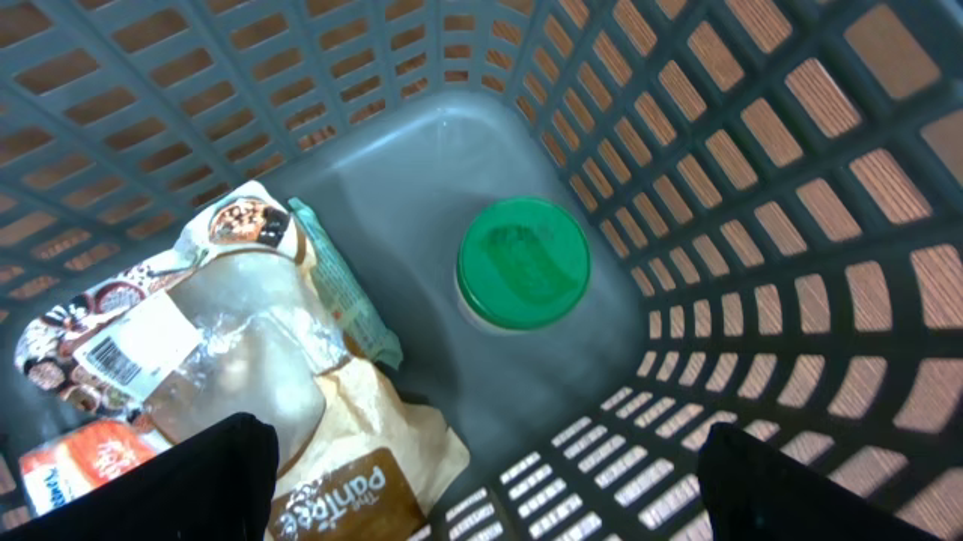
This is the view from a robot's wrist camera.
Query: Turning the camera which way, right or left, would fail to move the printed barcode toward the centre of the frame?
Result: right
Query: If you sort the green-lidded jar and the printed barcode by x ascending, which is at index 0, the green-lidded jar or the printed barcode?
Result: the printed barcode
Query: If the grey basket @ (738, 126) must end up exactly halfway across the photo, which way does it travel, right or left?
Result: left
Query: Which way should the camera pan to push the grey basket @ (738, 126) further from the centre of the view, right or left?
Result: left
